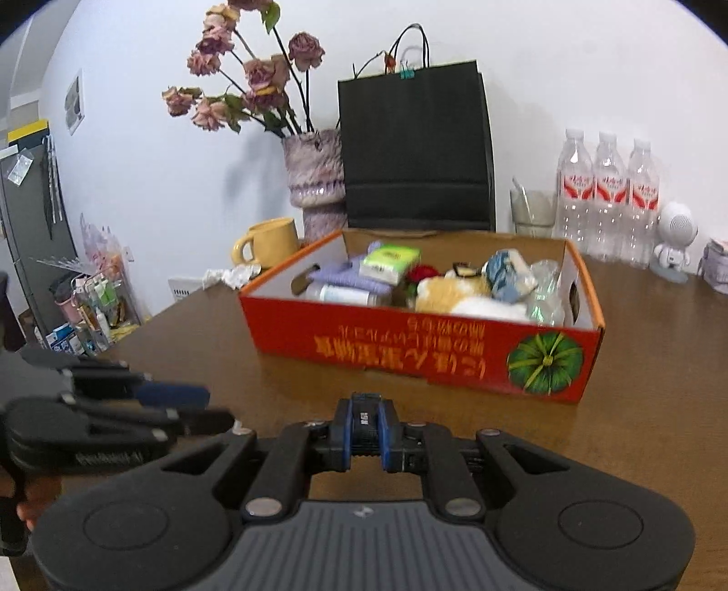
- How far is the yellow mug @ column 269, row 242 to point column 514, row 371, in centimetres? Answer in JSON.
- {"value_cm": 49.3}
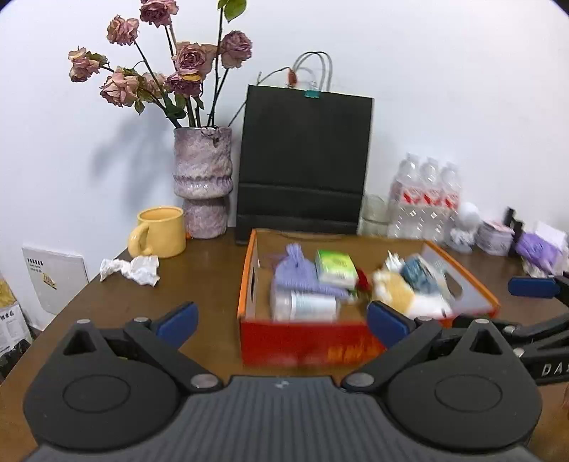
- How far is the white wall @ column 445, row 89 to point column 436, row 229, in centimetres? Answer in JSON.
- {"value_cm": 37.9}
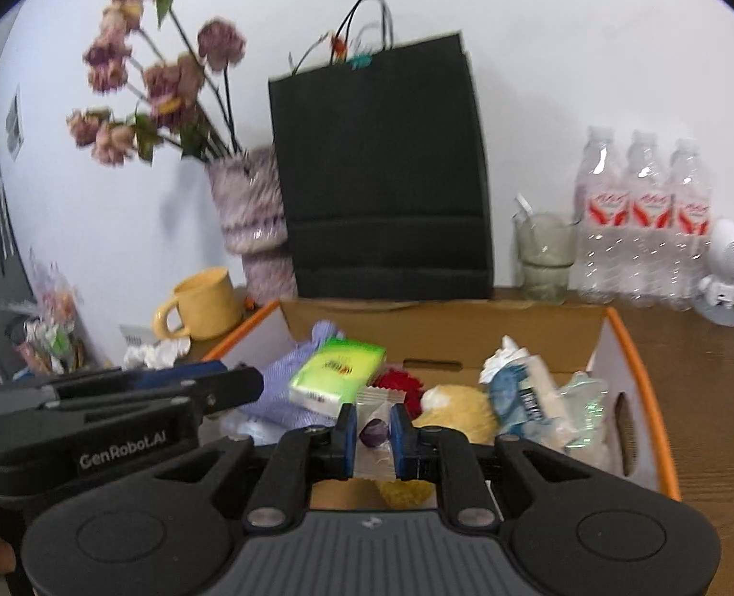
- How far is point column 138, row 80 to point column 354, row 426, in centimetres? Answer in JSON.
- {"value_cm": 89.7}
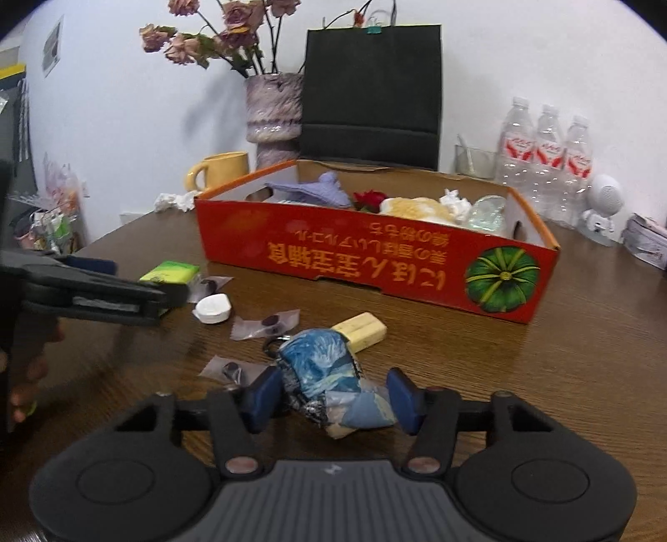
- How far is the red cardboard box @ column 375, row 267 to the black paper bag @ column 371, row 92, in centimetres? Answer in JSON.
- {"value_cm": 38.0}
